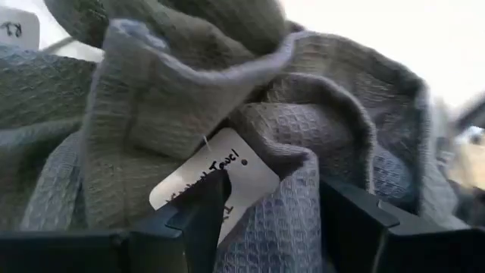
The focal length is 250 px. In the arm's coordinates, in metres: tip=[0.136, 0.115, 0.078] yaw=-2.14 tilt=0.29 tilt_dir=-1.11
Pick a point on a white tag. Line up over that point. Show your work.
White tag: at (244, 185)
Going straight down, the gripper lands at: (270, 179)
Error right in the image: about -0.014 m
Error up in the image: about 0.001 m
Image right, in the arm's axes = (cos(yaw), sin(yaw)) = (cos(-2.14), sin(-2.14)) = (-0.539, -0.842)
Image up, in the arm's axes = (-sin(yaw), cos(yaw)) = (0.842, -0.539)
Move = error right * image right + error up * image up = -0.014 * (-0.539, -0.842) + 0.001 * (0.842, -0.539) = (0.008, 0.011) m
Goal = tip + move = (0.136, 0.115) + (0.008, 0.011) = (0.144, 0.126) m
Length of the move = sqrt(0.008^2 + 0.011^2) = 0.014 m
Lined up before the move (within 0.02 m)? 0.014 < 0.02, so yes
